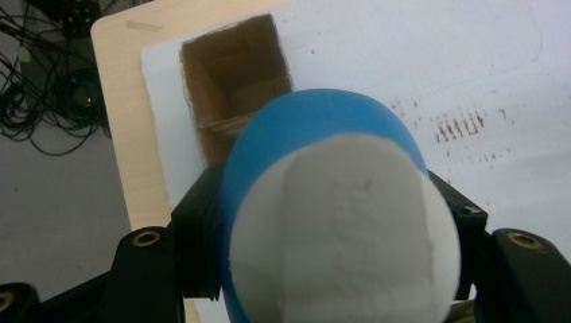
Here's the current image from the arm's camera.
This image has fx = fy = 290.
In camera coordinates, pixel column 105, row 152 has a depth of 123.3 centimeters.
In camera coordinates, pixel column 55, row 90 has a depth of 122.1 centimeters.
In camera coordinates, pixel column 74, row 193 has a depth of 124.3 centimeters.
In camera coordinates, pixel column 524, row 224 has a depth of 40.8 centimeters.
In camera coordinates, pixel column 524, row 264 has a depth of 6.3 centimeters.
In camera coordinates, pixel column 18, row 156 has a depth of 129.1 centimeters.
